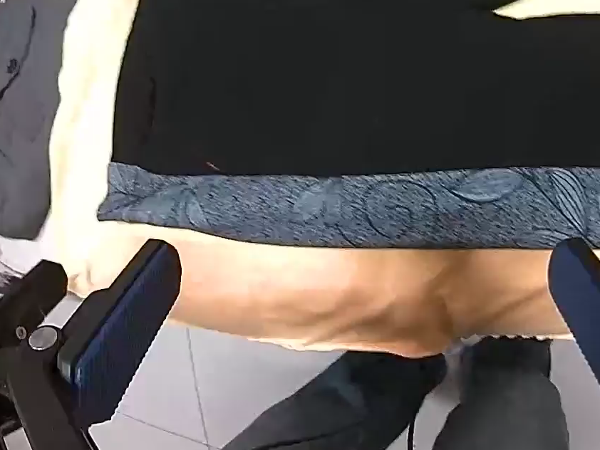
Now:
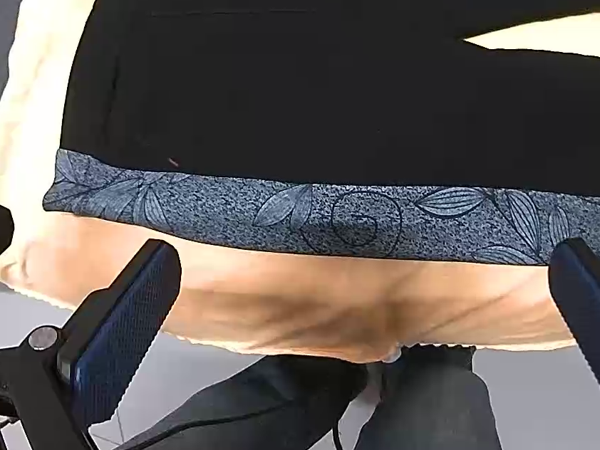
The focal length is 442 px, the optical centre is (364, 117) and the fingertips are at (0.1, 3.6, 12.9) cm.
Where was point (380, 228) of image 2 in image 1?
[416, 217]
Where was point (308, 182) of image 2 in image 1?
[338, 175]
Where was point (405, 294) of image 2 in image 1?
[451, 284]
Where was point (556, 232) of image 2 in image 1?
out of view
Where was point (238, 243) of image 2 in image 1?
[277, 240]
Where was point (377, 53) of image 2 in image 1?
[400, 36]
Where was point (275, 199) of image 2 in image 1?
[307, 194]
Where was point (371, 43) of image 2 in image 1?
[394, 26]
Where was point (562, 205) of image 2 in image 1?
out of view
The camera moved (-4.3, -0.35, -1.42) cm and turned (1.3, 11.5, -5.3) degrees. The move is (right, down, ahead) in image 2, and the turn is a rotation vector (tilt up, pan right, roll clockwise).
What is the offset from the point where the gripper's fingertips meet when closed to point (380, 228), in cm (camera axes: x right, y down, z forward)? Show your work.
In image 1: (416, 217)
Lens distortion: small
Without the rotation = (416, 217) rotated by (-1.3, -11.5, 5.3) degrees = (317, 228)
Parallax in x = 317 - 380 = -63 px
Pixels from centre = 317 - 364 = -47 px
Depth = (focal length · move right - pixels from centre · move ahead) / parallax = (442 · (-4.3) - (-47) · (-1.42)) / (-63) = (-1900.6 - 66.74) / (-63) = -1967.34 / (-63) = 31.2 cm
Right of the camera ≈ 1.2 cm
Down from the camera ≈ 8.0 cm
From the fingertips = (right, down, depth) - fingertips = (1.2, 8.0, 31.2) - (0.1, 3.6, 12.9) = (1.1, 4.4, 18.3) cm
Between the fingers? no
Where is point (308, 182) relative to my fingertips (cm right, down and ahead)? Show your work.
In image 1: (338, 175)
Lens distortion: small
Without the rotation = (338, 175) rotated by (-1.3, -11.5, 5.3) degrees = (241, 180)
Parallax in x = 241 - 308 = -67 px
Pixels from centre = 241 - 364 = -123 px
Depth = (focal length · move right - pixels from centre · move ahead) / parallax = (442 · (-4.3) - (-123) · (-1.42)) / (-67) = (-1900.6 - 174.66) / (-67) = -2075.26 / (-67) = 31.0 cm
Right of the camera ≈ -4.0 cm
Down from the camera ≈ 4.7 cm
From the fingertips = (right, down, depth) - fingertips = (-4.0, 4.7, 31.0) - (0.1, 3.6, 12.9) = (-4.1, 1.1, 18.1) cm
Between the fingers? no
